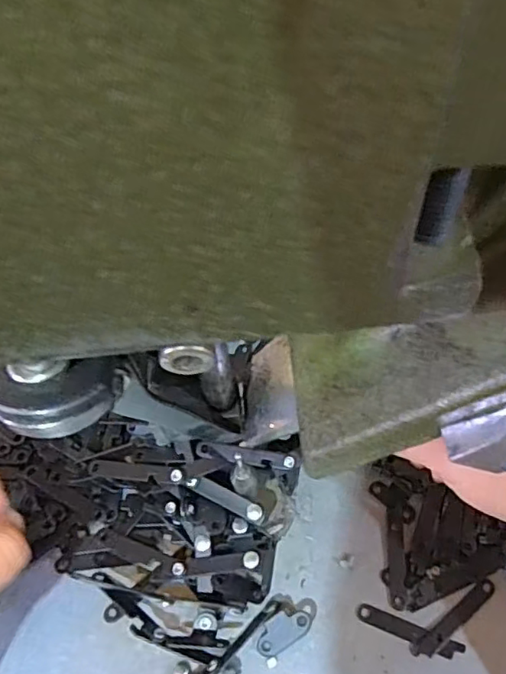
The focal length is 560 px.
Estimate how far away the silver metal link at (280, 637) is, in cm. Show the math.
Opposite edges: (257, 651), (307, 613)
Actual size: about 3.1 cm
Size in pixels = sqrt((307 - 257)^2 + (651 - 613)^2) = 63 px
Depth = focal length * actual size / size in pixels = 560 * 3.1 / 63 = 27.6 cm
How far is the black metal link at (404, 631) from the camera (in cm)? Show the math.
Opposite edges: (357, 606), (464, 652)
Actual size: about 5.8 cm
Size in pixels = sqrt((464 - 357)^2 + (652 - 606)^2) = 116 px
Depth = focal length * actual size / size in pixels = 560 * 5.8 / 116 = 28.0 cm
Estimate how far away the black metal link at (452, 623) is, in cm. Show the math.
Opposite edges: (416, 656), (493, 585)
Actual size: about 5.3 cm
Size in pixels = sqrt((493 - 416)^2 + (656 - 585)^2) = 105 px
Depth = focal length * actual size / size in pixels = 560 * 5.3 / 105 = 28.3 cm
